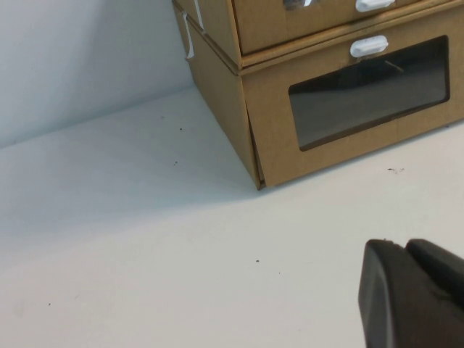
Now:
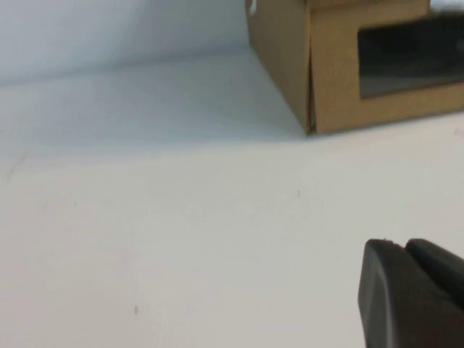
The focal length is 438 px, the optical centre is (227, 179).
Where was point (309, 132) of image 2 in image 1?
[259, 186]
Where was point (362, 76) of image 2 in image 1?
[298, 130]
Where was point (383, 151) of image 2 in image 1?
[327, 197]
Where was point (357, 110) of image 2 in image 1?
[299, 160]
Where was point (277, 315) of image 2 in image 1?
out of view
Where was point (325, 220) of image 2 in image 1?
[282, 281]
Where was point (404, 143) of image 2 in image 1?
[345, 186]
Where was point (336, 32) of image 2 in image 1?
[268, 99]
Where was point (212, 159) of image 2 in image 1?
[172, 224]
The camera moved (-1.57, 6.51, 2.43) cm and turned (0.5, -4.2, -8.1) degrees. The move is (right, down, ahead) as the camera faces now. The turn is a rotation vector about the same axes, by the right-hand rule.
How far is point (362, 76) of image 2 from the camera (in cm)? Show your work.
Match in image 1: (298, 130)
Lens distortion: small
Without the rotation = (298, 130) rotated by (-0.5, 4.2, 8.1) degrees = (337, 146)
Disparity in y = 146 − 76 = 70 px
Pixels from centre = 146 − 179 = -33 px
Depth = (focal length × move down − pixels from centre × move ahead) / disparity = (438 × 6.51 − (-33) × 2.43) / 70 = (2851.38 − (-80.19)) / 70 = 2931.57 / 70 = 41.9 cm
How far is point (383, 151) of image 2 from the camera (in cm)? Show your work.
Match in image 1: (327, 197)
Lens distortion: small
Without the rotation = (327, 197) rotated by (-0.5, 4.2, 8.1) degrees = (357, 218)
Disparity in y = 218 − 151 = 67 px
Pixels from centre = 218 − 179 = 39 px
Depth = (focal length × move down − pixels from centre × move ahead) / disparity = (438 × 6.51 − 39 × 2.43) / 67 = (2851.38 − 94.77) / 67 = 2756.61 / 67 = 41.1 cm
